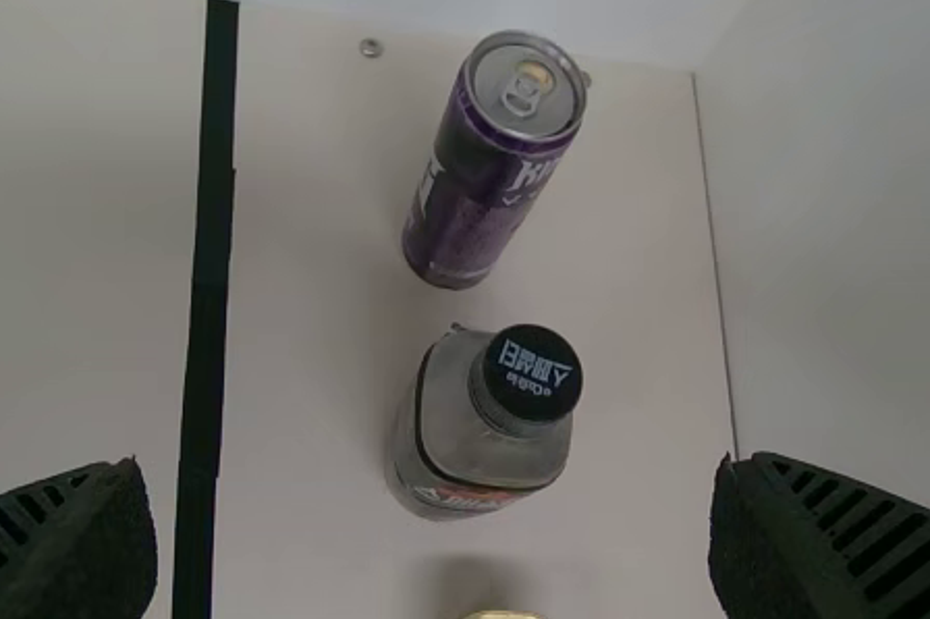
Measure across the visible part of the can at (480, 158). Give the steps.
Actual span ≈ 5.4 cm
Edges: (435, 142), (547, 182)
Span in pixels = √((547 - 435)² + (182 - 142)²) = 119 px
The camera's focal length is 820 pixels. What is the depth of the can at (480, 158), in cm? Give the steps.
Depth = focal length · actual span / span in pixels = 820 · 5.4 / 119 = 37.2 cm
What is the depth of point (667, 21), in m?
0.524
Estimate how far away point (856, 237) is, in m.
0.414
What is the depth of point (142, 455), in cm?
41.0
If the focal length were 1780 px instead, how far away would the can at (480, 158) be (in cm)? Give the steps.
Depth = focal length · actual span / span in pixels = 1780 · 5.4 / 119 = 80.8 cm
